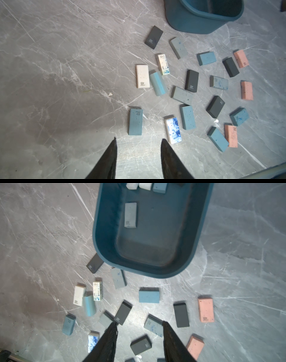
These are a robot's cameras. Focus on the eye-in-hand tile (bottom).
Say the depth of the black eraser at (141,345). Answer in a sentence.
It's 22.7 cm away.
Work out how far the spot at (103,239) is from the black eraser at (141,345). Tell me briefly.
Estimated: 22.7 cm.
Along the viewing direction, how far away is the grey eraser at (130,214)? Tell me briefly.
Depth: 20.8 cm.
